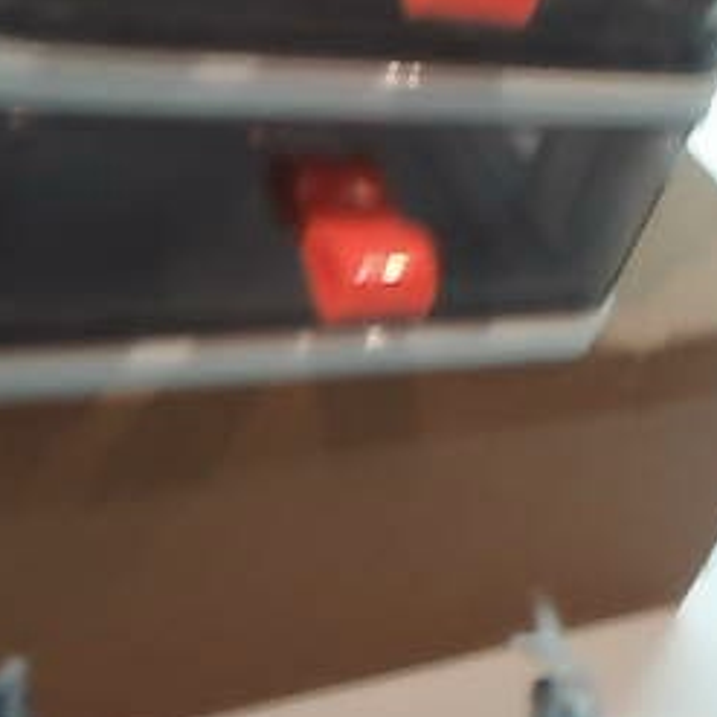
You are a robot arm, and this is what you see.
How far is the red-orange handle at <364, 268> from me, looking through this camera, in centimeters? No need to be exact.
19 cm
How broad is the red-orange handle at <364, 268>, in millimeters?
20 mm
